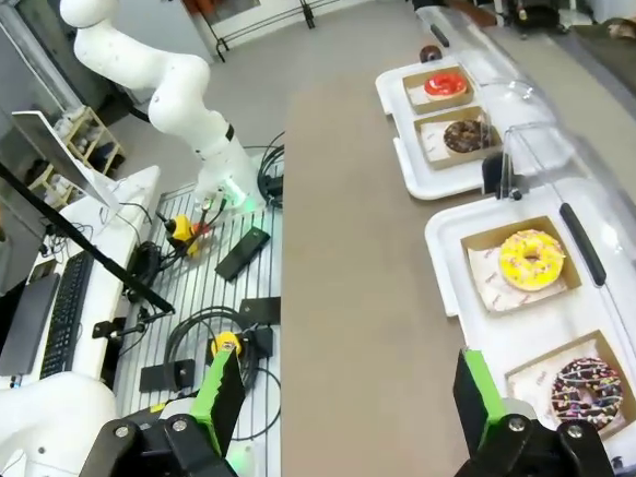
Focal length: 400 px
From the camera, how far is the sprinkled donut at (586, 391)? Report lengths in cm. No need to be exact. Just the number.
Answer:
36
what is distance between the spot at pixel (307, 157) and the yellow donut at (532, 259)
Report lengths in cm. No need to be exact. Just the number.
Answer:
52
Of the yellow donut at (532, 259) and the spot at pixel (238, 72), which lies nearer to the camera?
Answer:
yellow donut at (532, 259)
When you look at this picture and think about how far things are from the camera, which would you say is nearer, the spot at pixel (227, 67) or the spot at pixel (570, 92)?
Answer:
spot at pixel (570, 92)
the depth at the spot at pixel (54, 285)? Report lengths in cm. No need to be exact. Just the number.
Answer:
106
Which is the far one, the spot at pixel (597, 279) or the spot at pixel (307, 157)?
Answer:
spot at pixel (307, 157)
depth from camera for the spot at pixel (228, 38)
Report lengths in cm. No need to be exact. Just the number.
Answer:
410
